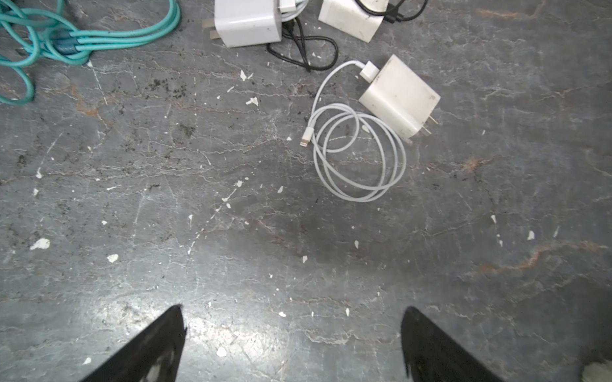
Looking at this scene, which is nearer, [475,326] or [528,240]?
[475,326]

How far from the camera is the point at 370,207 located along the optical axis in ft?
0.707

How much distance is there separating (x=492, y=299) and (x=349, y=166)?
0.192 m

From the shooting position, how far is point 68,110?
0.171 meters

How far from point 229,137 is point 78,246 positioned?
14.3cm

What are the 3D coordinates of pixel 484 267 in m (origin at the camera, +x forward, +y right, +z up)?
(0.234, 0.180, -0.072)

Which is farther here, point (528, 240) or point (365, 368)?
point (528, 240)

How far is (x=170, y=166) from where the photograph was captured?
0.601ft

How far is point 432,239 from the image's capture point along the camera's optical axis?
0.740 feet

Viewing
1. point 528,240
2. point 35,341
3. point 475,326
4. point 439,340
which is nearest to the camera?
point 439,340

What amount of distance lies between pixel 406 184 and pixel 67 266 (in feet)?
0.975

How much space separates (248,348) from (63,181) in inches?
7.74

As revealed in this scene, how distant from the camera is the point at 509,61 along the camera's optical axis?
265 mm

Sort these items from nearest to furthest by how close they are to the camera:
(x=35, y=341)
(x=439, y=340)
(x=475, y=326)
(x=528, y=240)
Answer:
(x=439, y=340), (x=35, y=341), (x=475, y=326), (x=528, y=240)

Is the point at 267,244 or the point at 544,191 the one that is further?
the point at 544,191

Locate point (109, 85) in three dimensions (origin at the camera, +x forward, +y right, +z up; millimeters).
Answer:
(179, -168, 84)

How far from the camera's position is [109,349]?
162 mm

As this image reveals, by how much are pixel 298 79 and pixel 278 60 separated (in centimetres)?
2.5

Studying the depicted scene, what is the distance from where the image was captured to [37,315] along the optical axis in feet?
0.508

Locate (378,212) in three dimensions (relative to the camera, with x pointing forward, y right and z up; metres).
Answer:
(0.217, 0.069, -0.020)

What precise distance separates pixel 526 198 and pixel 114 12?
0.441 metres

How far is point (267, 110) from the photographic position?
0.204 meters

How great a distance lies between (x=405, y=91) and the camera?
20.4 centimetres
